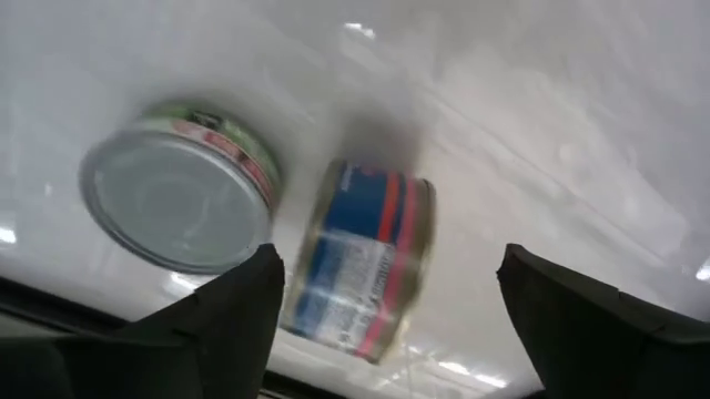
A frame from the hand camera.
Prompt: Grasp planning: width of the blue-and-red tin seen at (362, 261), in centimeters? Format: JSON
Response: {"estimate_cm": 3.7}

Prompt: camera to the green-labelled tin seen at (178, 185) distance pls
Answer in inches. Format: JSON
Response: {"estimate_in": 5.7}

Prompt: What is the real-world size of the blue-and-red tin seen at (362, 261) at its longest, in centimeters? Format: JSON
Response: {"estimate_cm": 6.4}

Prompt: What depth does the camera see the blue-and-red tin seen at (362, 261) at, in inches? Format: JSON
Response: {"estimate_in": 4.2}

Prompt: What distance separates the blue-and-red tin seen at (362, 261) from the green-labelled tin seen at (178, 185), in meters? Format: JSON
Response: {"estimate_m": 0.087}

